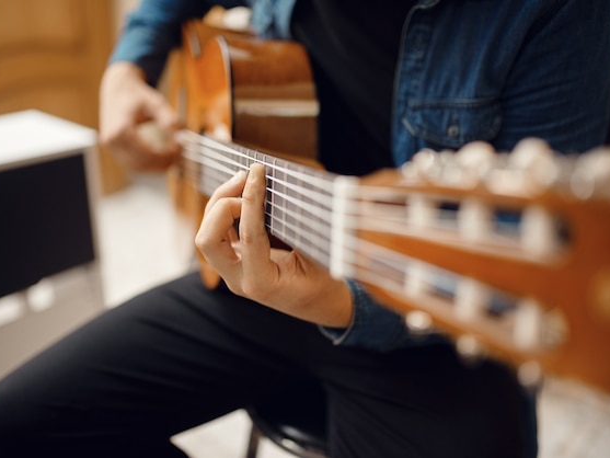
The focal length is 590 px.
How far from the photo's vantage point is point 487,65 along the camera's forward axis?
764mm

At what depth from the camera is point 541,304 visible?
0.34 meters

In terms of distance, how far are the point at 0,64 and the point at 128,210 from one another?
0.72m

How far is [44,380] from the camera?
82cm

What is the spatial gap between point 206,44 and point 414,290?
77 centimetres

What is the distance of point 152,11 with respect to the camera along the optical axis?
3.84 ft

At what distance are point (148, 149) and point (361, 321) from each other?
56cm

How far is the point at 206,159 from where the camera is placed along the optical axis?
87cm

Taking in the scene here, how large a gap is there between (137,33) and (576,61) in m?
0.82

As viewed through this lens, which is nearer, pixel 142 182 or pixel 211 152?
pixel 211 152

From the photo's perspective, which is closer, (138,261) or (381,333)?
(381,333)

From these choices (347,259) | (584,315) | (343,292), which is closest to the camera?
(584,315)

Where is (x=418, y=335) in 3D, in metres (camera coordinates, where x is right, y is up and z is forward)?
(0.15, -0.14, 0.76)

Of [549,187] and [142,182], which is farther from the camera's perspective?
[142,182]

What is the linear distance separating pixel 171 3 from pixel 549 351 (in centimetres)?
106

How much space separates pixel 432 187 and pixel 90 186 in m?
1.10

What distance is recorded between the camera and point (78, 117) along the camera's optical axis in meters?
2.45

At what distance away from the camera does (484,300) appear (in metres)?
0.37

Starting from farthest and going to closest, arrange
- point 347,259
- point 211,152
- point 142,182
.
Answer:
point 142,182 → point 211,152 → point 347,259

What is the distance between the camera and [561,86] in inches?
28.8

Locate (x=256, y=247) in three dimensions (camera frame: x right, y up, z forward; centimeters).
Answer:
(-5, -2, 57)

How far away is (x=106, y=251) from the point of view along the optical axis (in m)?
2.20

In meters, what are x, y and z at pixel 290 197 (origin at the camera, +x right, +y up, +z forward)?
(-0.01, 0.03, 0.55)
